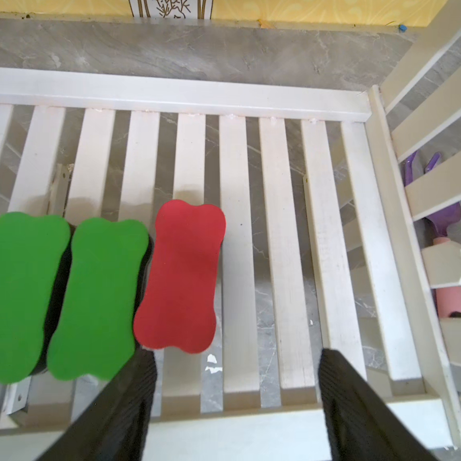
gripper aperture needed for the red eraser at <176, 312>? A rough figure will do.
roughly 33 millimetres
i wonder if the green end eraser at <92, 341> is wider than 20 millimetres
yes
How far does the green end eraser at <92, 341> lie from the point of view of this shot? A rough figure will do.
roughly 121 millimetres
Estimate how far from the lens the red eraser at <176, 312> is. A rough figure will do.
roughly 127 millimetres
